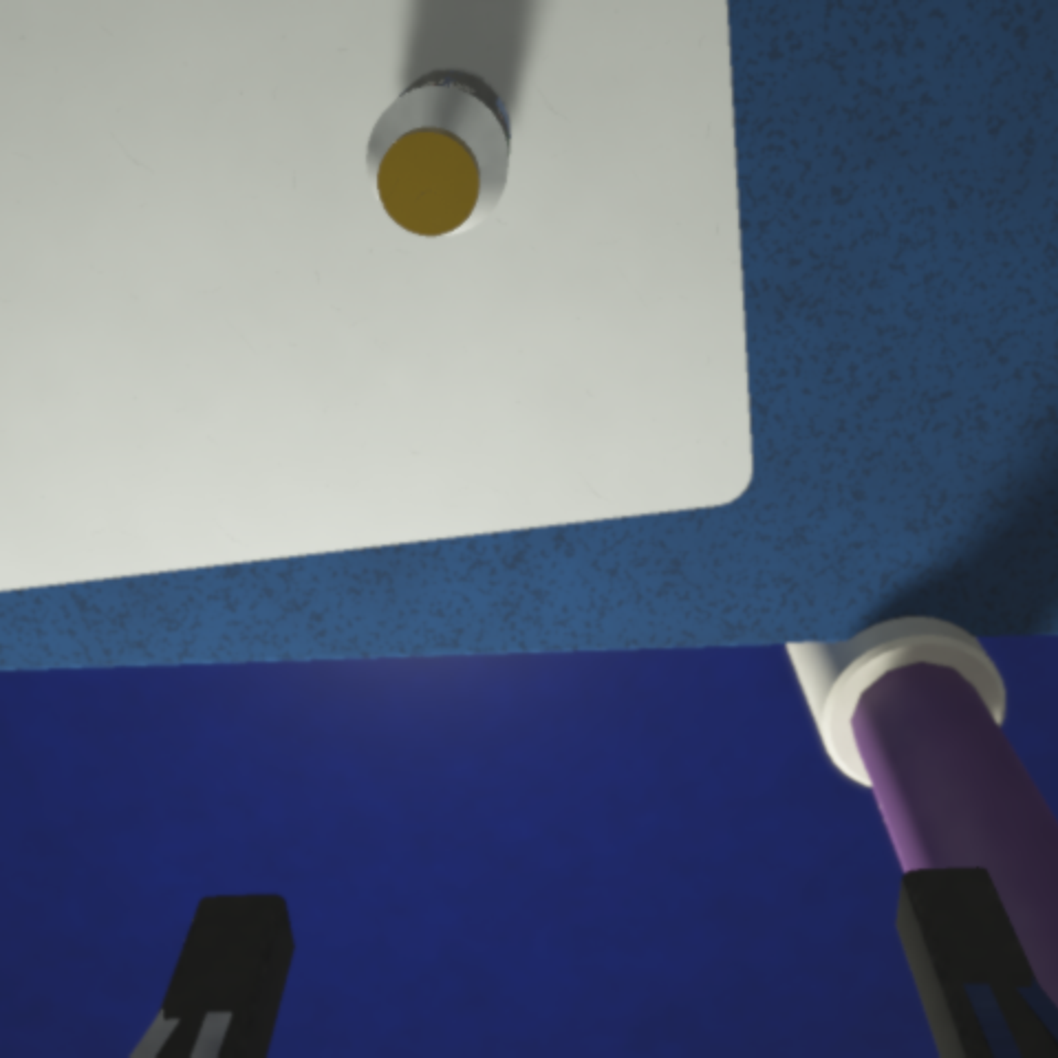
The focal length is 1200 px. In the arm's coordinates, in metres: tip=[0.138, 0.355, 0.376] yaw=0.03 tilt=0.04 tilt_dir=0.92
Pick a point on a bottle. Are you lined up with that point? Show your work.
Bottle: pixel (437, 155)
Going straight down, the gripper lands at: (542, 219)
Gap right in the picture ≈ -0.030 m
Gap up in the picture ≈ 0.045 m
Picture right, in the arm's axes = (cos(yaw), sin(yaw)) = (cos(0.03), sin(0.03)) = (1.000, 0.030)
Picture up, in the arm's axes = (-sin(yaw), cos(yaw)) = (-0.030, 1.000)
Move = gap right · picture right + gap up · picture up = -0.030 · (1.000, 0.030) + 0.045 · (-0.030, 1.000) = (-0.031, 0.044) m
New position = tip + move = (0.138, 0.355) + (-0.031, 0.044) = (0.107, 0.399) m
Distance to move = √((-0.031)² + 0.044²) = 0.054 m
Lined up (within 0.02 m)? 0.054 ≥ 0.02, so no
